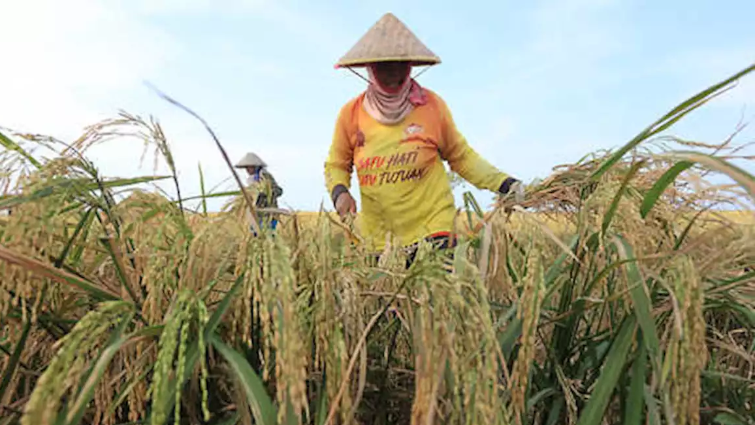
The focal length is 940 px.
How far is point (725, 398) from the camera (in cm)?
193.5
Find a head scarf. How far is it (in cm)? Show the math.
Location: (392, 99)
Edge pixels: (363, 101), (426, 98)
Apparent size = √((426 - 363)² + (101 - 98)²) = 63 px
Physical size ≈ 24.8 cm
Depth = focal length × physical size / apparent size = 940 × 24.8 / 63 = 370.0 cm
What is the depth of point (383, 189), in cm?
367.7
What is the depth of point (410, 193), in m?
3.650
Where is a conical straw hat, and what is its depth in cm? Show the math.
Location: (388, 46)
Edge pixels: (340, 57), (437, 56)
Apparent size = √((437 - 340)² + (57 - 56)²) = 97 px
Physical size ≈ 38.1 cm
Depth = focal length × physical size / apparent size = 940 × 38.1 / 97 = 369.2 cm
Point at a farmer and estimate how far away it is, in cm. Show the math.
Location: (402, 146)
Edge pixels: (375, 26), (410, 264)
Apparent size = √((410 - 375)² + (264 - 26)²) = 241 px
Physical size ≈ 94.7 cm
Depth = focal length × physical size / apparent size = 940 × 94.7 / 241 = 369.4 cm
